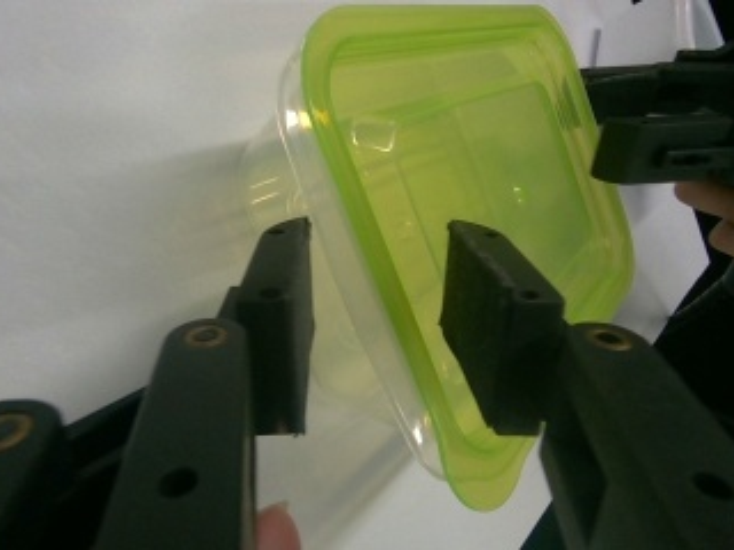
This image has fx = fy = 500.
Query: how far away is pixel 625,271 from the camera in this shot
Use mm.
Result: Around 199 mm.
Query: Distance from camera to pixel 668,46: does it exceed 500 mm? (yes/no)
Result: No.
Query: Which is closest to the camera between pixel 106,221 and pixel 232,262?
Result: Pixel 106,221.
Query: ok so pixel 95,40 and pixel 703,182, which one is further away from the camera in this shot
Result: Pixel 703,182.
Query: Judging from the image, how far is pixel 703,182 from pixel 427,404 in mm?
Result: Around 191 mm.
